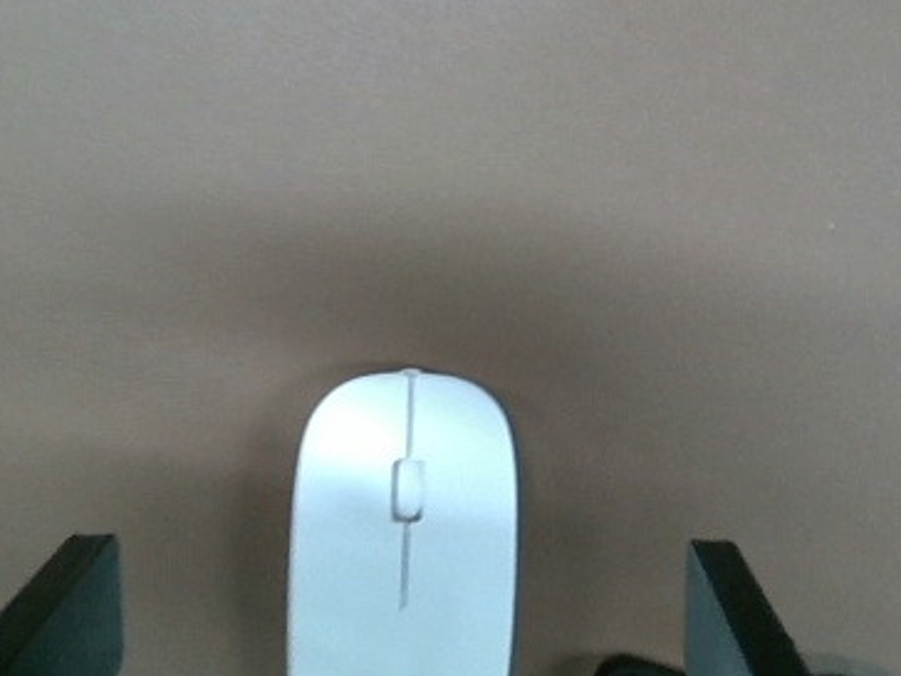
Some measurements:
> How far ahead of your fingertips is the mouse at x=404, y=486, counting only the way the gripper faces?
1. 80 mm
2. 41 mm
1.
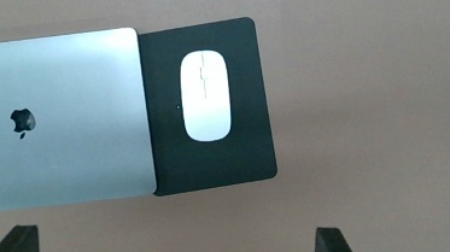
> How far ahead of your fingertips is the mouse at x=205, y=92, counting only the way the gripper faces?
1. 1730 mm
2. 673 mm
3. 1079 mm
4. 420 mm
4.
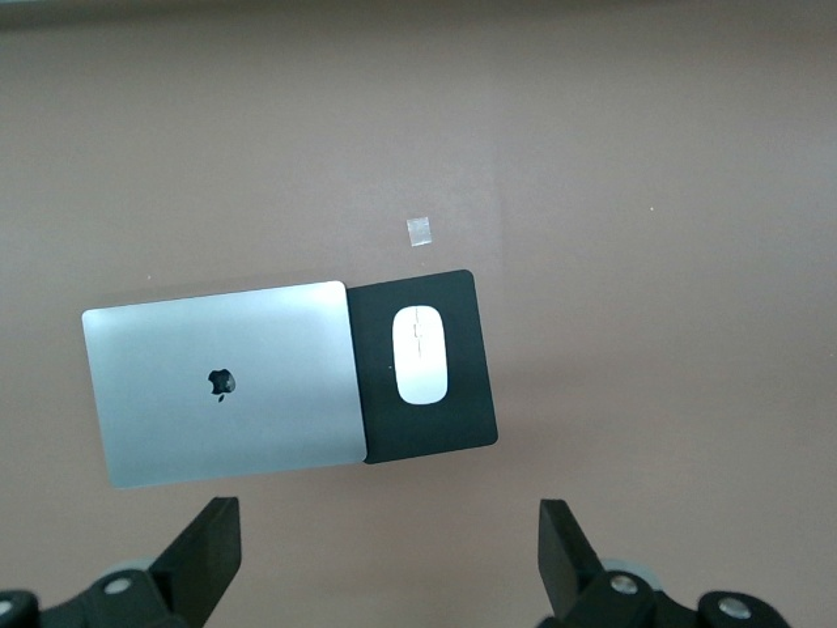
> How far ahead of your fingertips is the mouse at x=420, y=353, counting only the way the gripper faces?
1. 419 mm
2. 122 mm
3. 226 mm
1.
